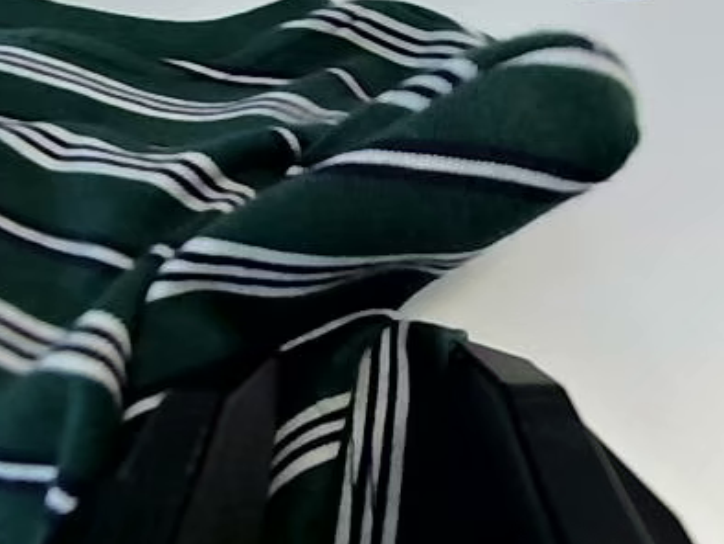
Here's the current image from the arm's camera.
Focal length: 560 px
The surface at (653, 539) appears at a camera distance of 0.058 metres.
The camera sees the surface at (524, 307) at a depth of 0.124 metres.
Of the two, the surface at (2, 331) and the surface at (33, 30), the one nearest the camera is the surface at (2, 331).
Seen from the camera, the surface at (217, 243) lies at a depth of 0.095 metres.
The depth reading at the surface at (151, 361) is 0.091 metres.
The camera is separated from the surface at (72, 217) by 0.115 metres.
